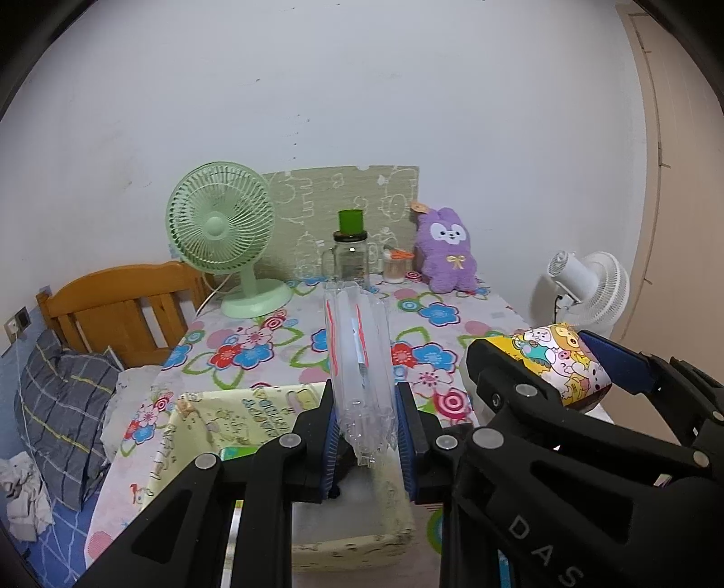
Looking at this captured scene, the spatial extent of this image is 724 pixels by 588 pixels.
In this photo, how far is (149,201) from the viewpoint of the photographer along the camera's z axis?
544 mm

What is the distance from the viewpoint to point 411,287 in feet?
2.141

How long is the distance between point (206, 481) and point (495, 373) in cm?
9.8

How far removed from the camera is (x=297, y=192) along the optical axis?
61.8 centimetres

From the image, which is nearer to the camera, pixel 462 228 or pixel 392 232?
pixel 462 228

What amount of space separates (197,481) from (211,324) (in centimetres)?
56.6

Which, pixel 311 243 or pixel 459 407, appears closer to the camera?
pixel 459 407

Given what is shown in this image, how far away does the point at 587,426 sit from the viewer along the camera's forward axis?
51 mm

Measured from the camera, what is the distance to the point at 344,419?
0.097m

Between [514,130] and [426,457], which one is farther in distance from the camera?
[514,130]

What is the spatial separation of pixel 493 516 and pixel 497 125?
0.835 m

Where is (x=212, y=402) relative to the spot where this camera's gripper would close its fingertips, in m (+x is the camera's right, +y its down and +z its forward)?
(-0.148, 0.049, 0.103)

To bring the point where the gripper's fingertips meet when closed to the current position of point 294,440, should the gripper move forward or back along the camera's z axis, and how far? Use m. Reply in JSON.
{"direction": "back", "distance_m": 0.057}

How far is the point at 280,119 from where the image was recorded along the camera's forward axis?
0.517 meters

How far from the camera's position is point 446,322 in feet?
1.702

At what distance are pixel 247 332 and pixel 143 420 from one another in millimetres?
267

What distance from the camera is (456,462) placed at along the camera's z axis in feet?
0.213

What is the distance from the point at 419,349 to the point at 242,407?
295 millimetres

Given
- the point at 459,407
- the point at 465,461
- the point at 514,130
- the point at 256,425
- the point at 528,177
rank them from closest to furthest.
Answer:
1. the point at 465,461
2. the point at 256,425
3. the point at 459,407
4. the point at 514,130
5. the point at 528,177

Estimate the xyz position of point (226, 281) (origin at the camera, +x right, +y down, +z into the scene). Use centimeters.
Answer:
(-37.7, -9.6, 69.3)

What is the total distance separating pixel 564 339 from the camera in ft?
0.387

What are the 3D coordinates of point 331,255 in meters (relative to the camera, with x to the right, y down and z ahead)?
(-0.088, -0.160, 0.712)

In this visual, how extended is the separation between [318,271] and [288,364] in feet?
1.183

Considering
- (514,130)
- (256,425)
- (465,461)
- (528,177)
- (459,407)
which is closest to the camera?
(465,461)

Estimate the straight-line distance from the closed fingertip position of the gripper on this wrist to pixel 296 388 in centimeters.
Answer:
13.4

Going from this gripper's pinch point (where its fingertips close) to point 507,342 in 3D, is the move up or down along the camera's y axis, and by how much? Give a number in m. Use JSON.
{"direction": "up", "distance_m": 0.023}

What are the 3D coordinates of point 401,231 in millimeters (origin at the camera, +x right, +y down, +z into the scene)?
(96, -221, 699)
